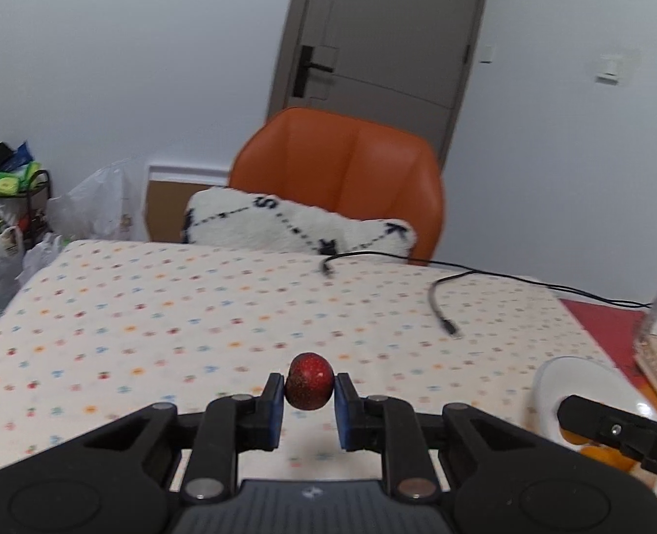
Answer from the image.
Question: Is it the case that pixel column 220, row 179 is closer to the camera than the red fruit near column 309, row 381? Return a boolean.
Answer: false

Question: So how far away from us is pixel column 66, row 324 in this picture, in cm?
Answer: 23.9

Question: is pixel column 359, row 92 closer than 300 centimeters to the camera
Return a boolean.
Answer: true

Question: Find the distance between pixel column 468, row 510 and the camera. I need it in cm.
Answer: 4.9

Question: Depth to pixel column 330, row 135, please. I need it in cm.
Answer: 79.9

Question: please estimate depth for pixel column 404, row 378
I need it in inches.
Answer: 11.1

